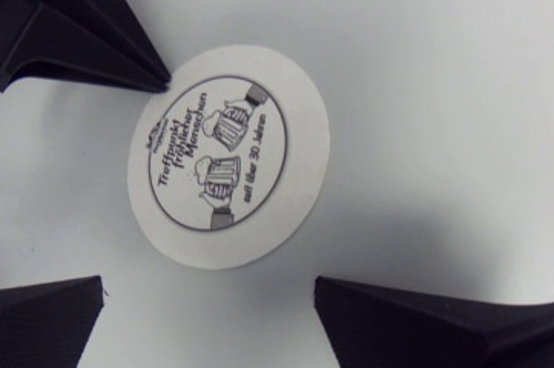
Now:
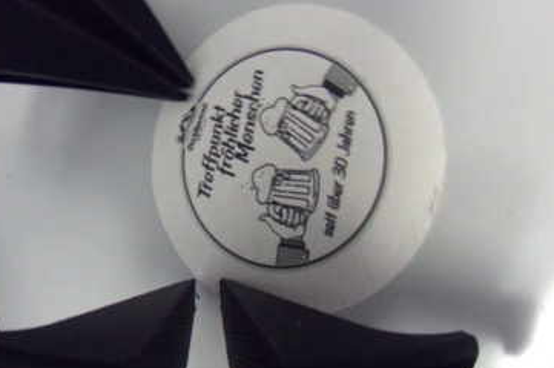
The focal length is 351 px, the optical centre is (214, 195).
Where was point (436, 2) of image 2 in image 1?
[479, 226]
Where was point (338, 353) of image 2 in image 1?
on the gripper
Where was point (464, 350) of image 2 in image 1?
on the gripper
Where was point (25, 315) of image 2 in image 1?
out of view
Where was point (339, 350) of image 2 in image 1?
on the gripper
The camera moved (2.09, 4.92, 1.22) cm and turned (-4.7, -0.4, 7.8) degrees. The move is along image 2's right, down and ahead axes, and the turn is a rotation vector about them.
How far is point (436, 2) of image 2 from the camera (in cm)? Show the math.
Match in image 1: (479, 226)
Lens distortion: too large to triangulate
Depth by eye ≈ 7.8 cm
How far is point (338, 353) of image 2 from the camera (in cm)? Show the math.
Match in image 1: it moves with the camera, so can't triangulate
Depth by eye ≈ 5.9 cm
